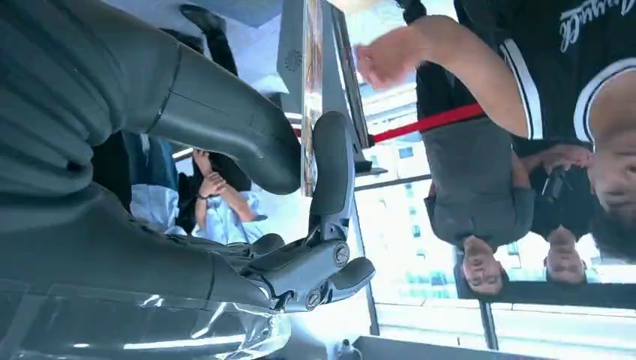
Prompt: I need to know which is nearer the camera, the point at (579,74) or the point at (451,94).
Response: The point at (579,74)

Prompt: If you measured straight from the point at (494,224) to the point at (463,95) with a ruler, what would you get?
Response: 2.3 feet

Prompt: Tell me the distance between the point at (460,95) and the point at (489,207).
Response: 2.0 feet

